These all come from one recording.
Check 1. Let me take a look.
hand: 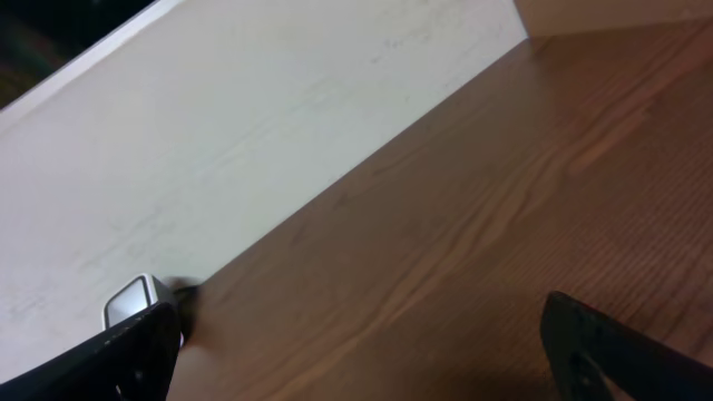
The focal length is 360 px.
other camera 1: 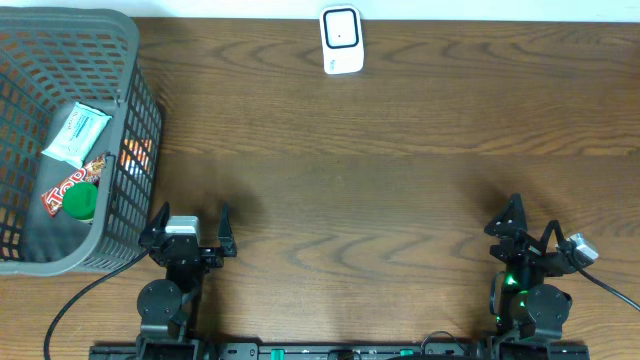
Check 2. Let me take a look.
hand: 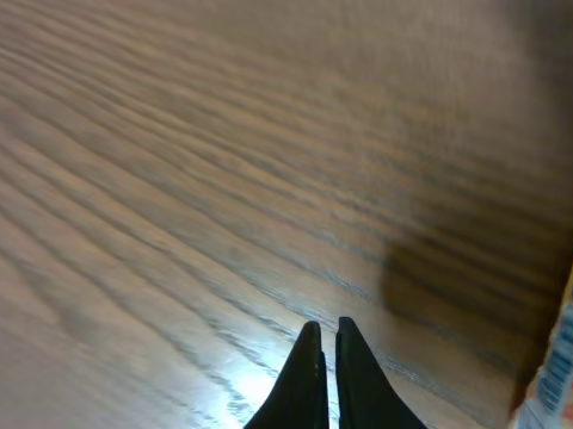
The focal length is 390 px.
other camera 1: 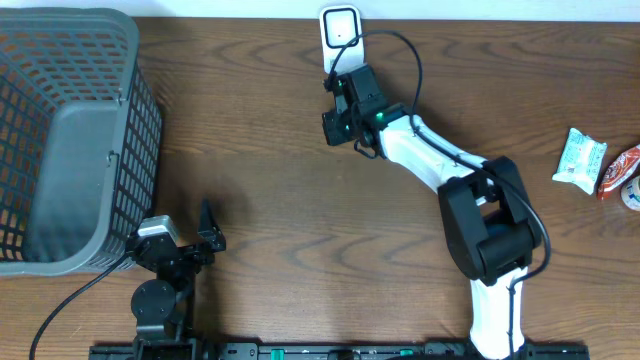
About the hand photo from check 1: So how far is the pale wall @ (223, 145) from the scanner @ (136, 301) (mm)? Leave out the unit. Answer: 259
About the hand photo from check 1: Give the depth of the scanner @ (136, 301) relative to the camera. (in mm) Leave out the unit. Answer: 510
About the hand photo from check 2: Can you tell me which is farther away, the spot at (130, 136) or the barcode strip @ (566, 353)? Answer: spot at (130, 136)
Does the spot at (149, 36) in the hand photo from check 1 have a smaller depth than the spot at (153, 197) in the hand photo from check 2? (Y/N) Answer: N
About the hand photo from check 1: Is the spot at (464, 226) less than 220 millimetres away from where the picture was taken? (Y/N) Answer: N
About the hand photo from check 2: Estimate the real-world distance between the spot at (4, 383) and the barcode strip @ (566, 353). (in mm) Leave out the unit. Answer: 212
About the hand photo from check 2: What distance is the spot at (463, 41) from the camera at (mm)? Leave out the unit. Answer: 129
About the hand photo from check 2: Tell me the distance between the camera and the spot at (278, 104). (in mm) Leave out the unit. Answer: 148
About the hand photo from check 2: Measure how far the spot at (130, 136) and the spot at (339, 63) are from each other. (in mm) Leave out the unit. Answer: 91
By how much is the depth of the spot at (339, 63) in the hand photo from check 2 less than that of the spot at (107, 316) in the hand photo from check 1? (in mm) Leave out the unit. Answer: 368
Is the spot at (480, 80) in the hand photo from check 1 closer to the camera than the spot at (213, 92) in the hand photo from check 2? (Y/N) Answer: N
